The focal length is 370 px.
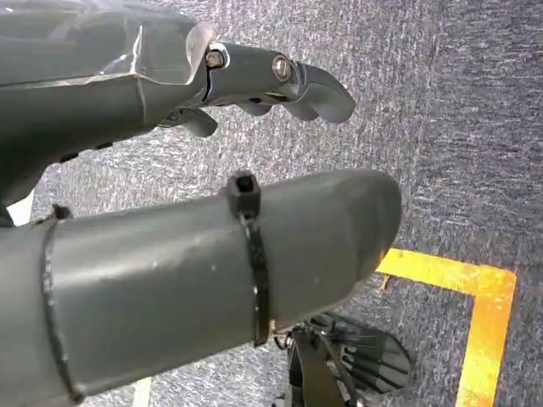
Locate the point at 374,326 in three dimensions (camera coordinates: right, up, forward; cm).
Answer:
(17.6, -21.2, 62.5)

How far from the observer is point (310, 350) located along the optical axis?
0.575 metres

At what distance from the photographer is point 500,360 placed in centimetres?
53.7

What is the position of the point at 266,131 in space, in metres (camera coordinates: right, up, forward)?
(-0.010, 0.146, 0.744)

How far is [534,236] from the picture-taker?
0.525 meters

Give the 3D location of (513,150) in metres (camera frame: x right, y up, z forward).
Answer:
(0.356, 0.078, 0.540)

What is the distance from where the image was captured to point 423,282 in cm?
59.1

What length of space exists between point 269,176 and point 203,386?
492 millimetres

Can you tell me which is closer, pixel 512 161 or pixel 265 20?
pixel 512 161

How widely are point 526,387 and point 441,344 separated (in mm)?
117

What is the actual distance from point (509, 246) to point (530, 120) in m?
0.185

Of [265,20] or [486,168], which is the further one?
[265,20]

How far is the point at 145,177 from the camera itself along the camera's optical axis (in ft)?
3.003

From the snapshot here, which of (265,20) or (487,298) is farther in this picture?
(265,20)

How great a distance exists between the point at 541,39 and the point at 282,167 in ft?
1.464

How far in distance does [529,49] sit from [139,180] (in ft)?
2.726

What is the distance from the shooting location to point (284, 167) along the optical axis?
0.721m

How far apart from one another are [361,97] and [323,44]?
0.432 ft

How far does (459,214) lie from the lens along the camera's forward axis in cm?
57.1

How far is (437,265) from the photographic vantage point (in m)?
0.583

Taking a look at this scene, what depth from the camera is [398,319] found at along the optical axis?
0.607 metres
